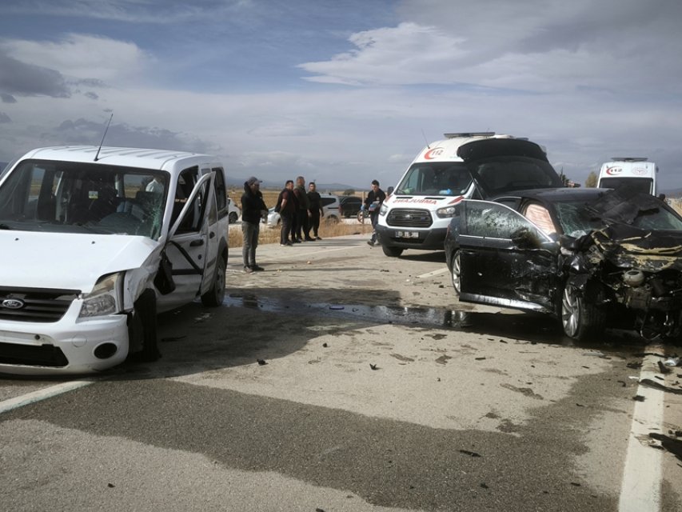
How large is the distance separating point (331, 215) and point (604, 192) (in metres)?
33.7

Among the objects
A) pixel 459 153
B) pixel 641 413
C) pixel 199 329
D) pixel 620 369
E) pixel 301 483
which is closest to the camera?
pixel 301 483

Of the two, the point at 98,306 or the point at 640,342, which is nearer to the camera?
the point at 98,306

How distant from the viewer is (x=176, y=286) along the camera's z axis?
782 centimetres

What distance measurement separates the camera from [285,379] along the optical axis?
6.24 meters

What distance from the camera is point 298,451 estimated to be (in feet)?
14.9

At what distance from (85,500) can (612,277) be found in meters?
5.32

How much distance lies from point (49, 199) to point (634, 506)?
232 inches

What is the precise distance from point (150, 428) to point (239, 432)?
0.58 meters

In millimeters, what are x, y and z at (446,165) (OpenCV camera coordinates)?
(2305, -1980, 16677)

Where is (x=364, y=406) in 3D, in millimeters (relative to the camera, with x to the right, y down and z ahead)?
(173, 1086, 5507)

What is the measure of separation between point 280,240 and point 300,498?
20.4 m

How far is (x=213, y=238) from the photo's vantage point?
913cm

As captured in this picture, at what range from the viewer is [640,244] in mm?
7330

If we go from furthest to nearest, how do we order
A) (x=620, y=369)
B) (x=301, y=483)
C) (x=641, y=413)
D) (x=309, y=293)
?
1. (x=309, y=293)
2. (x=620, y=369)
3. (x=641, y=413)
4. (x=301, y=483)

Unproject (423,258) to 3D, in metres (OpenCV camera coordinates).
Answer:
(1.85, 0.06, 17.15)

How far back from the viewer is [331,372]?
6.51m

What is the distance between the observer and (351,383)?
6.15 meters

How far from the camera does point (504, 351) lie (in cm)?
747

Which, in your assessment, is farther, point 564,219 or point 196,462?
point 564,219

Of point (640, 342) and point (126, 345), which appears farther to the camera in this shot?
point (640, 342)

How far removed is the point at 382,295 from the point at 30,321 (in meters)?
6.16

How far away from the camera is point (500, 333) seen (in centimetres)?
845
